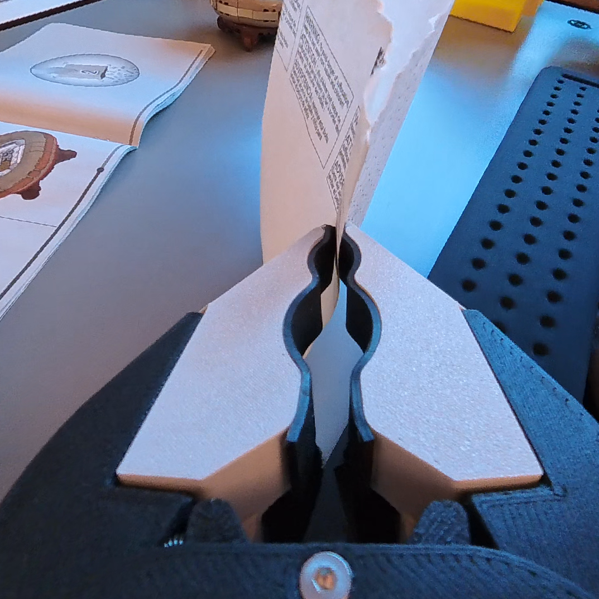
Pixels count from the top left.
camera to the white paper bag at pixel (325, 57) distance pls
about 5.2 inches
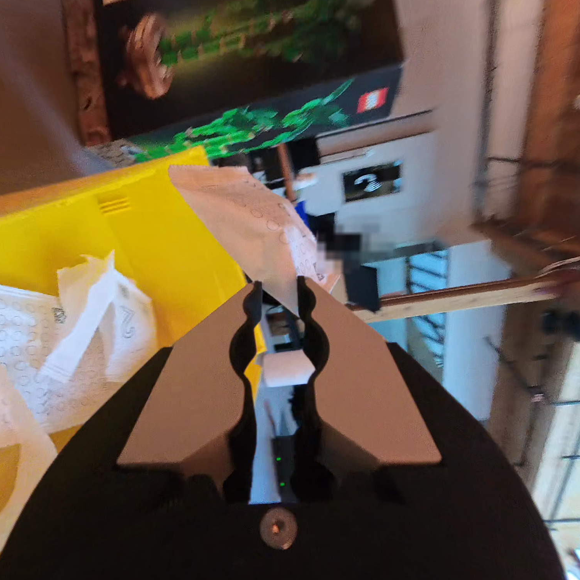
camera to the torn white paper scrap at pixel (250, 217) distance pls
about 5.5 inches
